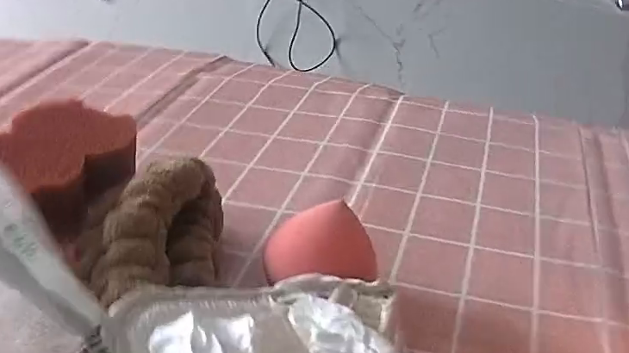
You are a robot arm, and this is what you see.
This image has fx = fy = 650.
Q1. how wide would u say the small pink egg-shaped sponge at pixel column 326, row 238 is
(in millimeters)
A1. 34 mm

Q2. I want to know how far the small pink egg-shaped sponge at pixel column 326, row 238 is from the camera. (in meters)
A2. 0.298 m

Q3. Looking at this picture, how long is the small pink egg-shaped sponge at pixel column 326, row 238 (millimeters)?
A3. 50 mm

